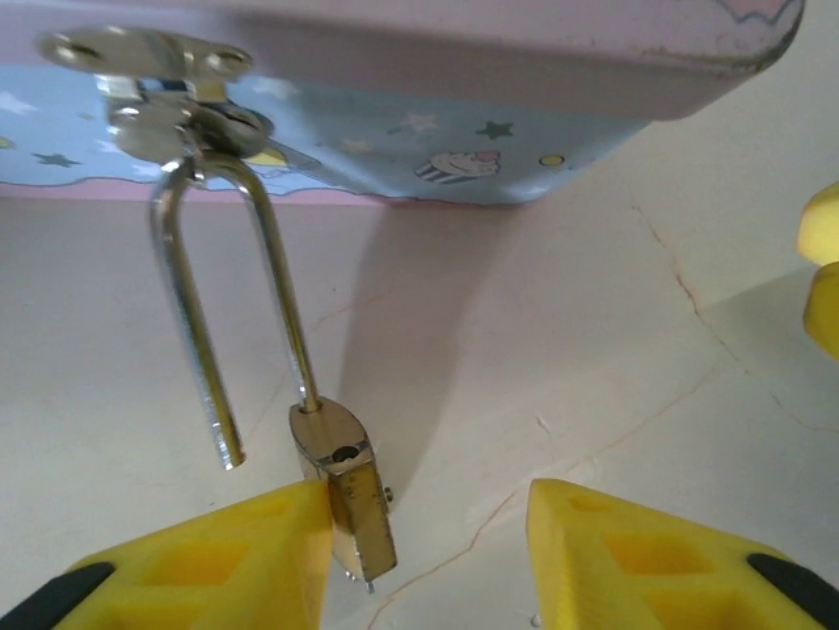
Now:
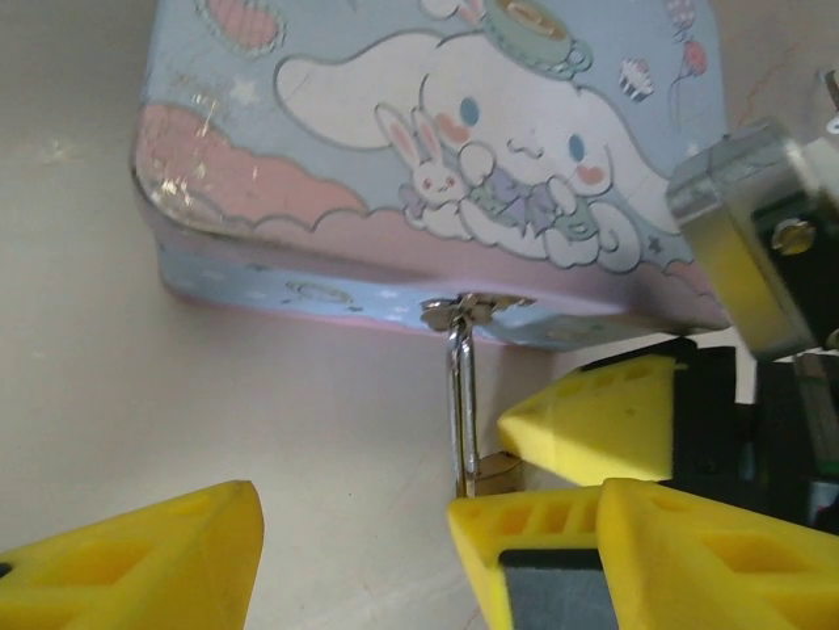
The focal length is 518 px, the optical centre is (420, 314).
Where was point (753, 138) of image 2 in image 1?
moved
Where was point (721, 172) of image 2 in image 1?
moved
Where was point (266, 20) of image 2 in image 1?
out of view
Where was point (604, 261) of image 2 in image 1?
out of view
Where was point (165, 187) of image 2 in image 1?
out of view
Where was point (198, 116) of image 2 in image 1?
out of view
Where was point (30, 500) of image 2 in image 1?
out of view
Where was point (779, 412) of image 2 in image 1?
moved
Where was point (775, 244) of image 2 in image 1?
moved
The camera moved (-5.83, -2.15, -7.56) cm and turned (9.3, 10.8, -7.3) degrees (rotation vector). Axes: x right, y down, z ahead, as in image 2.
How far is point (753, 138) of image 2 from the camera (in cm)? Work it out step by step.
Match in image 1: it moved, so can't triangulate
Depth ≈ 9.5 cm
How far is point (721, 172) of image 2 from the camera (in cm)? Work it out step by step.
Match in image 1: it moved, so can't triangulate
Depth ≈ 9.3 cm
